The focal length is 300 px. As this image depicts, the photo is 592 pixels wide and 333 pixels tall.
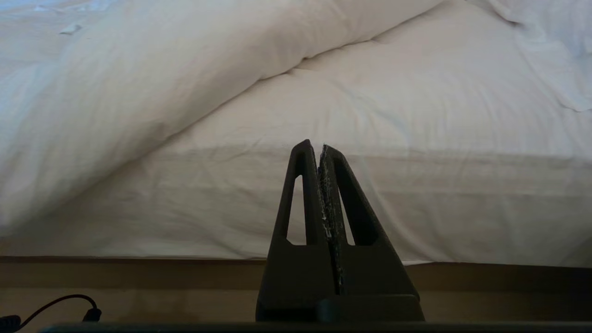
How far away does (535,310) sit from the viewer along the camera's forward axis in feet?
2.446

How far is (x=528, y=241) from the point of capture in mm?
449

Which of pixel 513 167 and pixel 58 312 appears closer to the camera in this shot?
pixel 513 167

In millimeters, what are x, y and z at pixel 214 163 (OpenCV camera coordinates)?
(-111, -7, 404)

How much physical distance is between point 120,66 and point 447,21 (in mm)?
612

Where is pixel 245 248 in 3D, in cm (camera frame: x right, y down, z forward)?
(-8.5, 12.9, 49.3)

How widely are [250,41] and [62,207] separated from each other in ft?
1.180

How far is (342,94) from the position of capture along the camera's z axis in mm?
433

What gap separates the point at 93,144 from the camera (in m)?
0.346

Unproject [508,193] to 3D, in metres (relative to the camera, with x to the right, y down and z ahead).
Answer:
(0.282, 0.032, 0.398)

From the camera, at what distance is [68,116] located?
33.6cm

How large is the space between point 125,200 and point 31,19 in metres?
0.465

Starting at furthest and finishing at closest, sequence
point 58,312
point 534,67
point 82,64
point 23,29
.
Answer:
point 58,312, point 23,29, point 534,67, point 82,64

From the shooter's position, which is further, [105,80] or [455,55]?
[455,55]

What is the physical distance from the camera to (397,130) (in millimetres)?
392

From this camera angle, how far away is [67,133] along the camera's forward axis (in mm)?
337

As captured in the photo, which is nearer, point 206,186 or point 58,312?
point 206,186

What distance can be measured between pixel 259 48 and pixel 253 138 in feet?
0.396

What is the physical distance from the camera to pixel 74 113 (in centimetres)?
33.7

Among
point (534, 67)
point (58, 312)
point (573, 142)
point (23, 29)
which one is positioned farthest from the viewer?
point (58, 312)

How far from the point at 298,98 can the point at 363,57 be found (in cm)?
16.6

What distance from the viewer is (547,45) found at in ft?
1.642

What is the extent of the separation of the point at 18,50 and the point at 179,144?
321 mm
